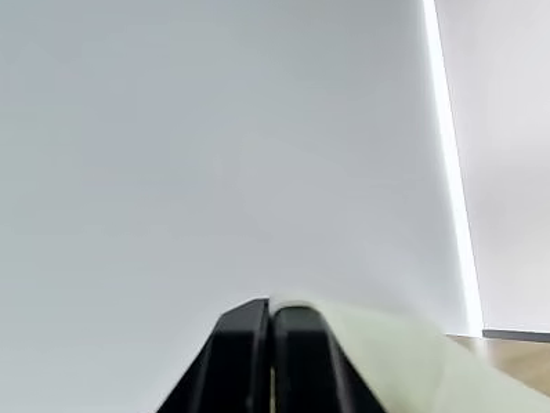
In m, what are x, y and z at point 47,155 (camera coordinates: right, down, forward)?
(-0.266, -0.059, 0.494)

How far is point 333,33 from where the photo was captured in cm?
79.3

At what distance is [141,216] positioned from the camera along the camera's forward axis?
1.787 ft

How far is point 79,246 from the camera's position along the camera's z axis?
50.1 cm

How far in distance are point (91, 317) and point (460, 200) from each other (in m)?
0.759

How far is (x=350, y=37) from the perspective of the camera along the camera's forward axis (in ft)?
2.676

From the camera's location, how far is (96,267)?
0.507 meters

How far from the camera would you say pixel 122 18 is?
568mm

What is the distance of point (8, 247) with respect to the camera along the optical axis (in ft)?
1.521

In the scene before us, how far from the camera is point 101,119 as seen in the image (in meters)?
0.533

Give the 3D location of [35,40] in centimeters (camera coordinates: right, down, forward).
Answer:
(-28.1, -19.2, 51.1)

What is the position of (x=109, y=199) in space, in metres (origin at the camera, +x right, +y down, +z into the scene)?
(-0.208, -0.008, 0.527)

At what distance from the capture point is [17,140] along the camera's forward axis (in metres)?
0.482

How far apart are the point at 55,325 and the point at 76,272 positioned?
6.6 centimetres

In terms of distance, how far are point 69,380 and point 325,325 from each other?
505 millimetres

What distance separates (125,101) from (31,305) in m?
0.276
